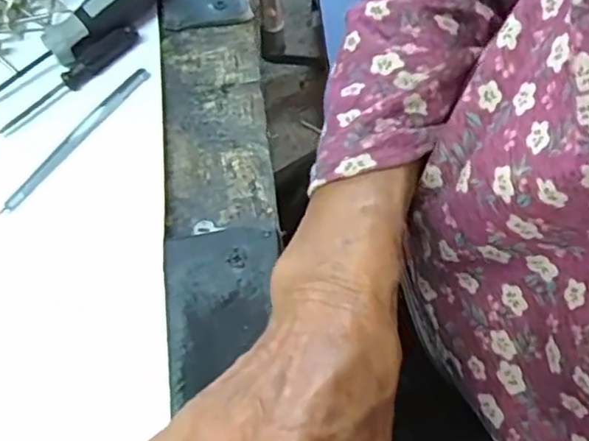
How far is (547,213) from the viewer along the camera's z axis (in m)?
0.20

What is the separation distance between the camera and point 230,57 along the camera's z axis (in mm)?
338

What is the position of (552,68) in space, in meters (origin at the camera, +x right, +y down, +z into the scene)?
(0.090, -0.053, 0.205)

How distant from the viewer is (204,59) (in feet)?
1.11

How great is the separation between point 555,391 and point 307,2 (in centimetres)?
121.8

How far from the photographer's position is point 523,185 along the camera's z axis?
7.91 inches

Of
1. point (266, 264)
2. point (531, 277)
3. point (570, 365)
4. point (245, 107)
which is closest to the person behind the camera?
point (570, 365)

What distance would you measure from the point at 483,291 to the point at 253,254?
10.2 centimetres

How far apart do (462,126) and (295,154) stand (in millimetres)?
940

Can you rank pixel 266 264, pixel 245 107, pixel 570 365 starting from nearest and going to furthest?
pixel 570 365 < pixel 266 264 < pixel 245 107

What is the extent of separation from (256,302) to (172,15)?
19.1cm

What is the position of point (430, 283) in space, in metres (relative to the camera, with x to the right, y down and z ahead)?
(0.063, 0.029, 0.271)

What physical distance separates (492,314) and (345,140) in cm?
9.7

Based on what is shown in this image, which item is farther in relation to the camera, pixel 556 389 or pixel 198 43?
pixel 198 43

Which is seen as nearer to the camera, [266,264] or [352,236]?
[352,236]

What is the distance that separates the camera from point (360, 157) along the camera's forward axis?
9.28 inches

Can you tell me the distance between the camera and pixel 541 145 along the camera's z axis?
0.20m

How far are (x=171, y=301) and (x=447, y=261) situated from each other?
120 millimetres

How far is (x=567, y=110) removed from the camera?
7.62 inches

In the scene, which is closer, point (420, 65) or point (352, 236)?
point (352, 236)

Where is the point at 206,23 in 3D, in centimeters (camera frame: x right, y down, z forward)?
(-5.2, -11.6, 34.6)

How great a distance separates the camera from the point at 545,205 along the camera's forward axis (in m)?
0.20

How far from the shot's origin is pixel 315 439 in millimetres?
164
